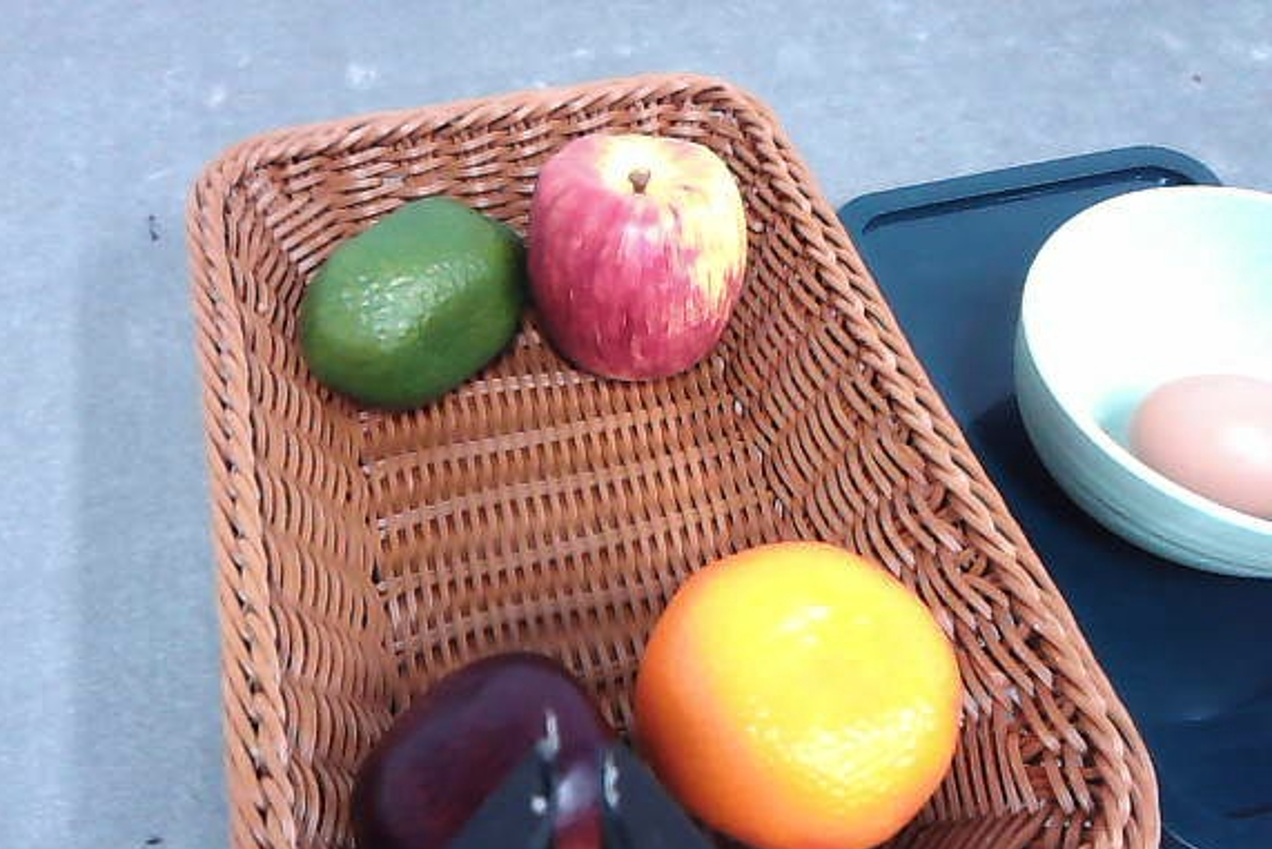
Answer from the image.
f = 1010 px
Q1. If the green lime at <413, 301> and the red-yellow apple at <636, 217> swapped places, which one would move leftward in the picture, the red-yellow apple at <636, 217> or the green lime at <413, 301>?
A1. the red-yellow apple

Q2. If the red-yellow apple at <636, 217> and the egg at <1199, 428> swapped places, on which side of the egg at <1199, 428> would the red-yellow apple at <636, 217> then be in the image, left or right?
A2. right

